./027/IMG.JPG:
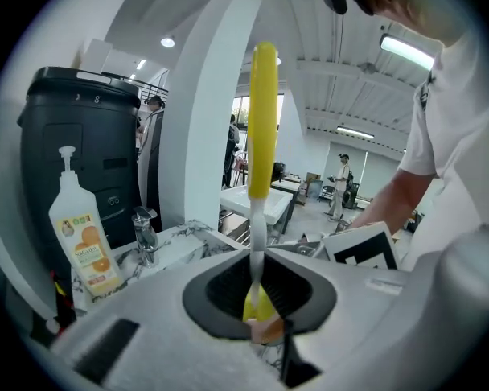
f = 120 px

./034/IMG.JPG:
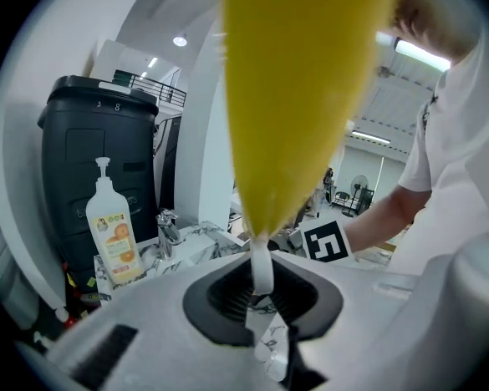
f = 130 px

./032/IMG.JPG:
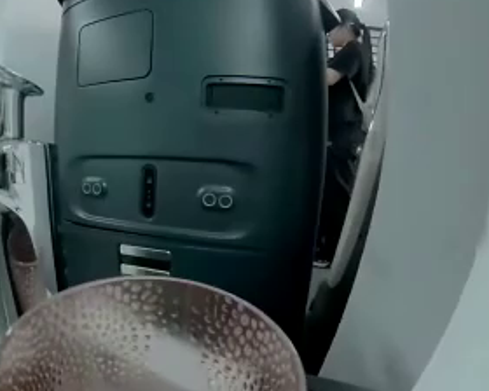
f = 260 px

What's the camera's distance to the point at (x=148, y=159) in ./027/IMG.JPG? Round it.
0.8 meters.
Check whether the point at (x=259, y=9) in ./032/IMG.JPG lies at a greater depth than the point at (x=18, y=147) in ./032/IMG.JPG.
Yes.
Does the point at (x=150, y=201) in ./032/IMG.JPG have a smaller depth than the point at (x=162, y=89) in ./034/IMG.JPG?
Yes.
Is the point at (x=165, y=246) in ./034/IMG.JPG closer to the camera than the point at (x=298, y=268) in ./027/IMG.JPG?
No.
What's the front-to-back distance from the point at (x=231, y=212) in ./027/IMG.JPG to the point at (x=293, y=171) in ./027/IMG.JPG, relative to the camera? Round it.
3.7 meters.
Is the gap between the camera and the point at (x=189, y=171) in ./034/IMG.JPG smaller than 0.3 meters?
No.
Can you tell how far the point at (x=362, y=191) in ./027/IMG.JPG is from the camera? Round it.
3.5 meters.
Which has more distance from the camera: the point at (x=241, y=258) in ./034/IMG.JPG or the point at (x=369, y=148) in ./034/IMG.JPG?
The point at (x=369, y=148) in ./034/IMG.JPG.
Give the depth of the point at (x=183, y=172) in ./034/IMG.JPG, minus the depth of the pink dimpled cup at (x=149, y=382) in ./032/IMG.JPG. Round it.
0.5 meters.
